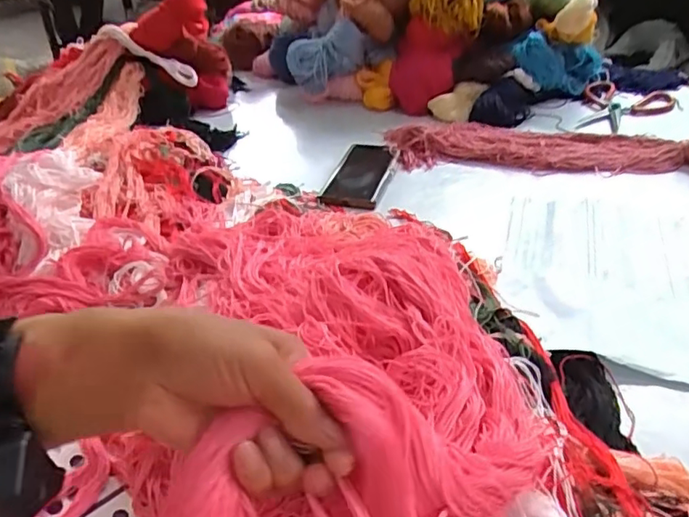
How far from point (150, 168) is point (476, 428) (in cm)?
51.5

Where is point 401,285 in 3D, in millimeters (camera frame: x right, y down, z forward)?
(40, 19, 403)

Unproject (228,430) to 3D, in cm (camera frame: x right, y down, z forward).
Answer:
(-5.7, 8.5, 28.2)

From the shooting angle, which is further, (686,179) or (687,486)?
(686,179)

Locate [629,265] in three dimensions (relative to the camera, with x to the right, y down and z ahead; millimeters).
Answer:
(284, 7, 571)

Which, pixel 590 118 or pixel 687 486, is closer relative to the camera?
pixel 687 486

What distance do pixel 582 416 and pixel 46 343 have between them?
341 mm

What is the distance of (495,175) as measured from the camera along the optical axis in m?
0.753

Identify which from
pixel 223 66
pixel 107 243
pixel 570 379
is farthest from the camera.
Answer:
pixel 223 66

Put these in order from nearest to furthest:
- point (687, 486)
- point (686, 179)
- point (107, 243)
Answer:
point (687, 486) < point (107, 243) < point (686, 179)

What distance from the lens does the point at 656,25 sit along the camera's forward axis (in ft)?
7.606

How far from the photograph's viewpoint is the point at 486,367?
0.376 meters

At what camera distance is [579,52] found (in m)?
0.995

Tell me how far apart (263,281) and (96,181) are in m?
0.303

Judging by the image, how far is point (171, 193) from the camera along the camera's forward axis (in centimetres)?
64.3

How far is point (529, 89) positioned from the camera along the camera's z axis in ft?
3.116

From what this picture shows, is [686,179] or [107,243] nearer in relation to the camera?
[107,243]

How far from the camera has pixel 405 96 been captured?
3.085 feet

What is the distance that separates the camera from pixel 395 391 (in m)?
0.305

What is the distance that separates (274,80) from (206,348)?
92.4cm

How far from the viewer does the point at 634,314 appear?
1.652ft

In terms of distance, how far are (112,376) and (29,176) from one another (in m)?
0.428

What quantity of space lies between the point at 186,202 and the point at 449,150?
0.371 metres
